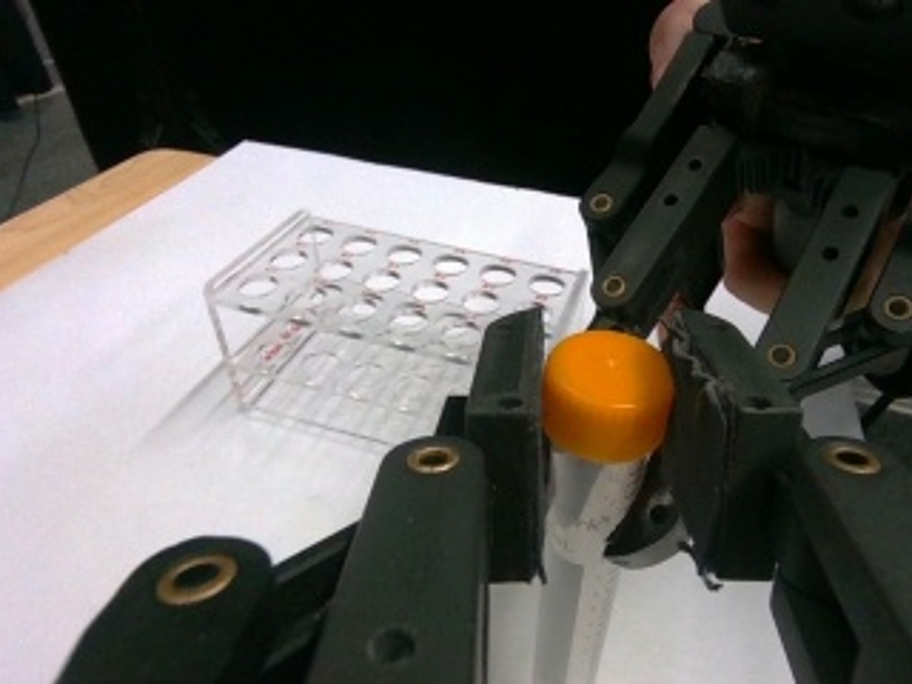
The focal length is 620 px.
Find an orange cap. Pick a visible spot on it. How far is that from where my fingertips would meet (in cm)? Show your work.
Where the fingertips would meet: pixel (599, 384), depth ≈ 11.4 cm
Orange cap: pixel (608, 380), depth ≈ 9.7 cm
Ahead = object depth - fingertip depth = 9.7 - 11.4 = -1.7 cm
Right of the fingertips ≈ 0.0 cm
Down from the fingertips ≈ -0.2 cm
Total distance = √(ahead² + right² + down²) = √((-1.7)² + 0.0² + (-0.2)²) = 1.7 cm
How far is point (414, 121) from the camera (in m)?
1.099
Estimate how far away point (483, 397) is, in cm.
7.8
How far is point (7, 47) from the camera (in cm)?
194.0
